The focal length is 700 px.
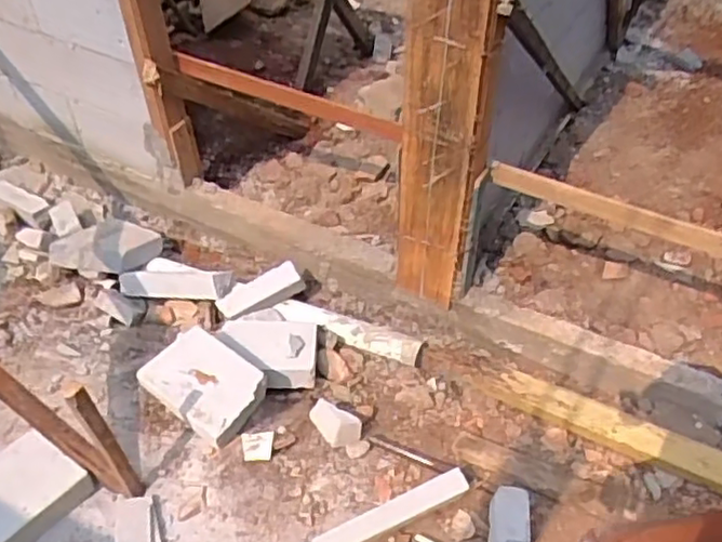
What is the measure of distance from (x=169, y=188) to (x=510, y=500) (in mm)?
1484

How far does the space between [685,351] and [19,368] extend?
1.80 m

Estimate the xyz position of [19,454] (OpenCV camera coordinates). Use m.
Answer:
(-0.756, 0.411, 1.604)

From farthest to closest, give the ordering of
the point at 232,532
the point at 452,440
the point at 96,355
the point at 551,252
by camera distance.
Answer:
the point at 551,252 > the point at 96,355 > the point at 452,440 > the point at 232,532

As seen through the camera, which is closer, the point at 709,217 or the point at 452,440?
the point at 452,440

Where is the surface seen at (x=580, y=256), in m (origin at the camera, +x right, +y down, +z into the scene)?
(0.679, -0.043, 2.132)

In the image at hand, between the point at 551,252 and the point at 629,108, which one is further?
the point at 629,108

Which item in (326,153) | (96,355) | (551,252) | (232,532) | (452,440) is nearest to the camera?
(232,532)

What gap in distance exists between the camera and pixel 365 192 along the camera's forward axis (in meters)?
2.37

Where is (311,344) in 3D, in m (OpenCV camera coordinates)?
(-0.131, 0.200, 1.911)

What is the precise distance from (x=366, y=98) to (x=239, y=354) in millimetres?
1173

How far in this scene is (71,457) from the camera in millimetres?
1563

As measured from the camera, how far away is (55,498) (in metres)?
1.55

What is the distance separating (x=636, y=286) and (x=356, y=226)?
873 mm

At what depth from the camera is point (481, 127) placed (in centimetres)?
155.5

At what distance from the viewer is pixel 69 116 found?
236.6 cm

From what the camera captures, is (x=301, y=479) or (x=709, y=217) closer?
(x=301, y=479)

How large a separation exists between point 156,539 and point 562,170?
171.1 centimetres

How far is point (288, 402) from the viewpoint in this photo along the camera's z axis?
188.8 cm

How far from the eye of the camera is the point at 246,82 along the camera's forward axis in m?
2.08

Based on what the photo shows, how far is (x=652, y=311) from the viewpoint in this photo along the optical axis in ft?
6.51

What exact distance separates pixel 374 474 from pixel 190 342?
1.875 feet

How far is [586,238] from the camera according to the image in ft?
7.10
